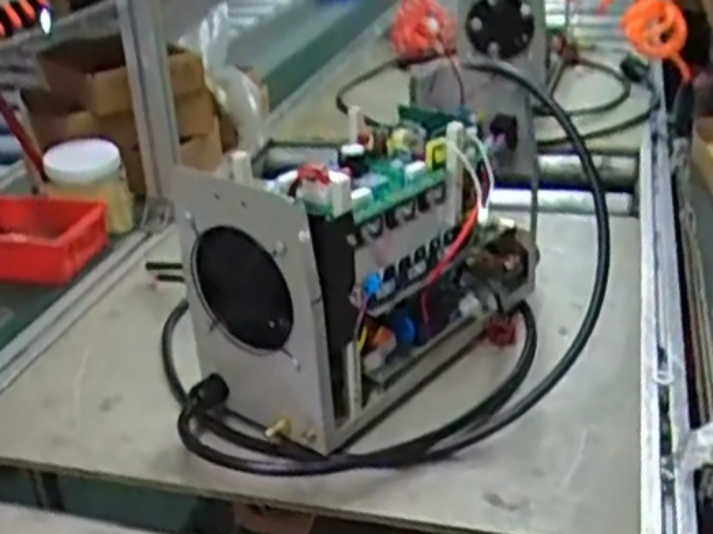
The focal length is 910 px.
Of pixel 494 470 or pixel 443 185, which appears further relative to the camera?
pixel 443 185

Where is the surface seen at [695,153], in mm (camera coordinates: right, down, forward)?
(467, -157, 1272)

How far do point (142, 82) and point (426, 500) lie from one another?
28.88 inches

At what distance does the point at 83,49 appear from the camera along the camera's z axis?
122.9cm

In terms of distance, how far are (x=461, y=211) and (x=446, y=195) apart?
0.022 metres

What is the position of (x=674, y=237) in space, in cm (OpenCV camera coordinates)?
(41.9, -3.9, 121.8)

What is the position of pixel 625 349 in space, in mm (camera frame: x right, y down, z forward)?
(253, 78, 869)

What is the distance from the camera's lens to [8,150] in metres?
1.514

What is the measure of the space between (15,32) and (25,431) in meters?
1.778

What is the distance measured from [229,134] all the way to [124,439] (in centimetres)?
83.0

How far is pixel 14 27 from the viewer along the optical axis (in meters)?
2.320

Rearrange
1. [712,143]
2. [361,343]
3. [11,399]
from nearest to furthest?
[361,343] < [11,399] < [712,143]

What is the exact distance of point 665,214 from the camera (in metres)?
1.236

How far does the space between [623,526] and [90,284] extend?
70.5 cm

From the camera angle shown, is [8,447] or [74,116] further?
[74,116]

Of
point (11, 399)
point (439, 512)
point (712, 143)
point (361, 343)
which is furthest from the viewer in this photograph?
point (712, 143)

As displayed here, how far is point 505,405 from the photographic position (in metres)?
0.828

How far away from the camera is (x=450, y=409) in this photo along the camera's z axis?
2.810 ft

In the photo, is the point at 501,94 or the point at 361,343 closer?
the point at 361,343

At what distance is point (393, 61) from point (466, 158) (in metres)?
1.274

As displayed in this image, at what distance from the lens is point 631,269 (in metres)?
1.030

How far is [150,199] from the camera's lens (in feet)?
4.113

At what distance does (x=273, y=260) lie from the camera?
0.704 meters
